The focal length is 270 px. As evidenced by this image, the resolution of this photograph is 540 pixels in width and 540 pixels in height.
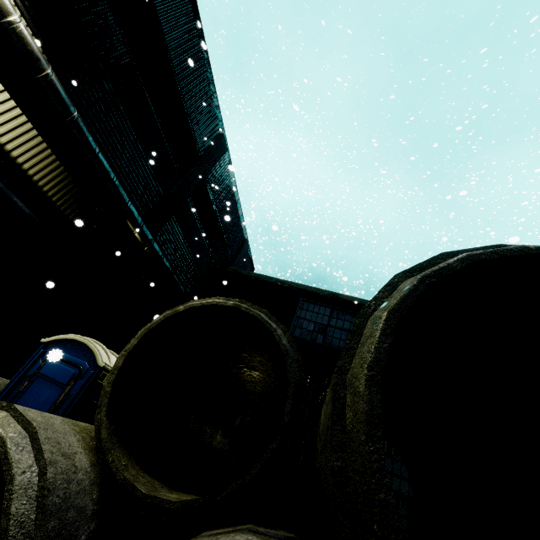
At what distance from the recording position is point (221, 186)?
52.1 feet

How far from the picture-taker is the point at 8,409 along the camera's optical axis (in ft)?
6.86

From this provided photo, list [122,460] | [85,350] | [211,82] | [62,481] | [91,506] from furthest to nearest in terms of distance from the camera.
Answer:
[211,82] > [85,350] > [122,460] > [91,506] > [62,481]

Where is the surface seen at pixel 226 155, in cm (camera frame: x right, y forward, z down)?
(-251, 1557, -659)

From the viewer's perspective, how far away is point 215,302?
3164mm

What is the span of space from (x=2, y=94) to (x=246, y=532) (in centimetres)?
922

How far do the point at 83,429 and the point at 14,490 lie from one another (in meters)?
0.96

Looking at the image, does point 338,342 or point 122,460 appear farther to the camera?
point 338,342

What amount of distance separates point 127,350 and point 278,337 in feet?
5.32

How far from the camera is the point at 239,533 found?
5.41ft

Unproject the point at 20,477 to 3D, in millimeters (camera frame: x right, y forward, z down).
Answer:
(-1600, 1732, 1329)

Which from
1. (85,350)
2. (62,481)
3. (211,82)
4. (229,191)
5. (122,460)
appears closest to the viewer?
(62,481)

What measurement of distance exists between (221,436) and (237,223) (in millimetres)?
14649

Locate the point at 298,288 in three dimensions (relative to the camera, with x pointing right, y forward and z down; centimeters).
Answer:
(103, 987, 66)

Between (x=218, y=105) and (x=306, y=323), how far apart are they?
1152 cm

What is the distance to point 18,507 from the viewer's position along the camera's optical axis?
1644mm

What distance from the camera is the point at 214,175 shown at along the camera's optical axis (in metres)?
15.0

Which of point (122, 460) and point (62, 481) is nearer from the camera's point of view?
point (62, 481)

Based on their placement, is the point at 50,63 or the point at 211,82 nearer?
the point at 50,63

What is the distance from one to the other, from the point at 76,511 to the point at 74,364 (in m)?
3.64

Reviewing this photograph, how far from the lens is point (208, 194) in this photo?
1494 cm

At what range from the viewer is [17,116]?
641 centimetres

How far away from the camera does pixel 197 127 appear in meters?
12.7
